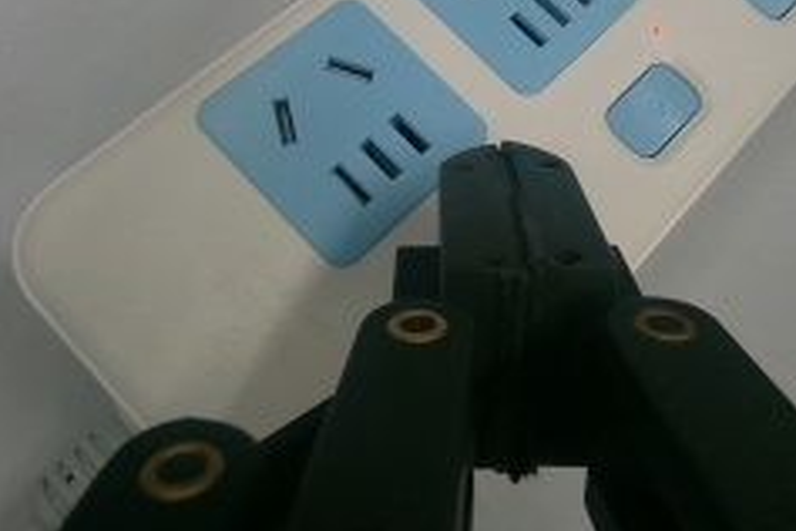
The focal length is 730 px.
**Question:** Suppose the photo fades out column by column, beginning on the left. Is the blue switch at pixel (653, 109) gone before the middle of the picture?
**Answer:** no

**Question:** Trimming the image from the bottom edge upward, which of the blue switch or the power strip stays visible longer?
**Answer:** the power strip

